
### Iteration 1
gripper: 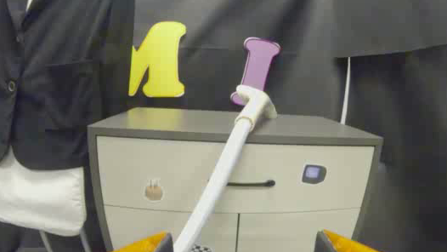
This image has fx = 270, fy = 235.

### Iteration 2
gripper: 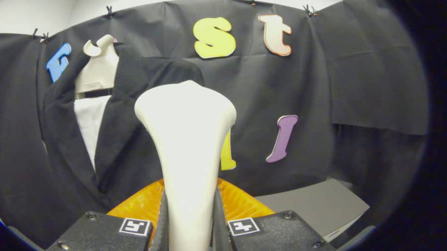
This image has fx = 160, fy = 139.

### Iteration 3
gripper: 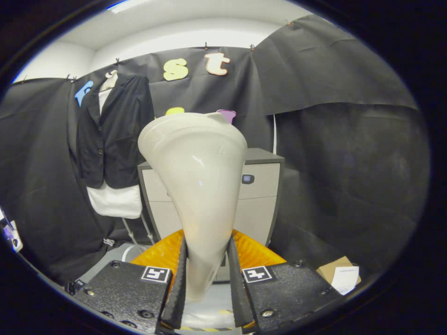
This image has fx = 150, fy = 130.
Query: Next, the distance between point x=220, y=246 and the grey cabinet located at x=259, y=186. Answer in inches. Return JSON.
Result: {"estimate_in": 18.0}
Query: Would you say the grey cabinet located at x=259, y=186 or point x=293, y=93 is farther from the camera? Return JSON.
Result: {"estimate": "point x=293, y=93"}
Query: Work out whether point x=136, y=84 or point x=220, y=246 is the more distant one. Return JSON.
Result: {"estimate": "point x=136, y=84"}
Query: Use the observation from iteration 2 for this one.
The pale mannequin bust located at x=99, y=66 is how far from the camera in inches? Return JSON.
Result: {"estimate_in": 8.9}
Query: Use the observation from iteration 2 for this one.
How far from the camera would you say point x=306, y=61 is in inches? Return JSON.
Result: {"estimate_in": 28.4}
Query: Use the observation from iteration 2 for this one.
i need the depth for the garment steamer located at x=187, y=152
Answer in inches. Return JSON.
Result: {"estimate_in": 4.7}
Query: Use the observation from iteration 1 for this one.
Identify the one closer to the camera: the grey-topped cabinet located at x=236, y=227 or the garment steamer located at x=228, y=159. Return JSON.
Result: {"estimate": "garment steamer"}
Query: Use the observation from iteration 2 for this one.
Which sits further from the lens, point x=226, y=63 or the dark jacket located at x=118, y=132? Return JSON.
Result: {"estimate": "point x=226, y=63"}
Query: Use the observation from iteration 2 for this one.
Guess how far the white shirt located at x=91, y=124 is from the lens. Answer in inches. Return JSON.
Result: {"estimate_in": 8.9}
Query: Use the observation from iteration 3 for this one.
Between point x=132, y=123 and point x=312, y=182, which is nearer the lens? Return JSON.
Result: {"estimate": "point x=132, y=123"}
